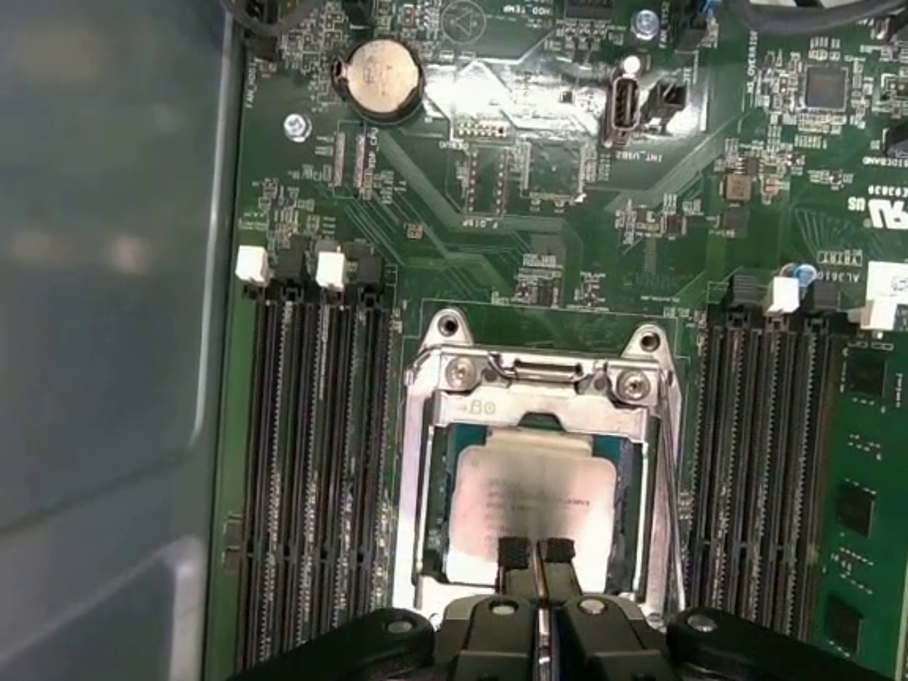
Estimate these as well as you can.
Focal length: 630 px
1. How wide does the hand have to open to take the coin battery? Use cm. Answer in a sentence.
The real width of the coin battery is roughly 2.2 centimeters.
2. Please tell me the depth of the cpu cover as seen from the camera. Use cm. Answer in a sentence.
The range from the camera to the cpu cover is 16.7 centimeters.
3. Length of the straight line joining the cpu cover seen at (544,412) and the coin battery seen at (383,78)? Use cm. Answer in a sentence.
The Euclidean distance from the cpu cover to the coin battery measures 10.0 centimeters.
